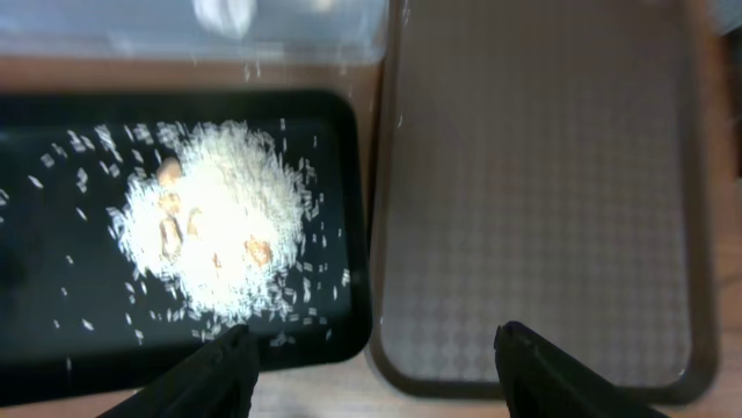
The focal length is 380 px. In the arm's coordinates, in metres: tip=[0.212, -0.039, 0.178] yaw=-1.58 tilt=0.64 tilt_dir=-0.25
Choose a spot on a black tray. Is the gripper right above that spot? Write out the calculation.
Black tray: pixel (36, 267)
Spot straight below the gripper: (328, 295)
Offset right in the image ≈ -0.198 m
Offset up in the image ≈ 0.018 m
Image right, in the arm's axes = (cos(yaw), sin(yaw)) = (cos(-1.58), sin(-1.58)) = (-0.009, -1.000)
Image up, in the arm's axes = (-sin(yaw), cos(yaw)) = (1.000, -0.009)
Move = offset right × image right + offset up × image up = -0.198 × (-0.009, -1.000) + 0.018 × (1.000, -0.009) = (0.020, 0.198) m
Goal = tip + move = (0.212, -0.039) + (0.020, 0.198) = (0.232, 0.159) m
Distance to move = √(0.020² + 0.198²) = 0.199 m
Lined up (within 0.02 m)? 0.199 ≥ 0.02, so no
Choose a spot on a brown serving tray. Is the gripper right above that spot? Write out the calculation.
Brown serving tray: pixel (533, 174)
Spot straight below the gripper: (328, 295)
Offset right in the image ≈ 0.173 m
Offset up in the image ≈ 0.102 m
Image right, in the arm's axes = (cos(yaw), sin(yaw)) = (cos(-1.58), sin(-1.58)) = (-0.009, -1.000)
Image up, in the arm's axes = (-sin(yaw), cos(yaw)) = (1.000, -0.009)
Move = offset right × image right + offset up × image up = 0.173 × (-0.009, -1.000) + 0.102 × (1.000, -0.009) = (0.100, -0.174) m
Goal = tip + move = (0.212, -0.039) + (0.100, -0.174) = (0.312, -0.213) m
Distance to move = √(0.100² + (-0.174)²) = 0.201 m
Lined up (within 0.02 m)? 0.201 ≥ 0.02, so no
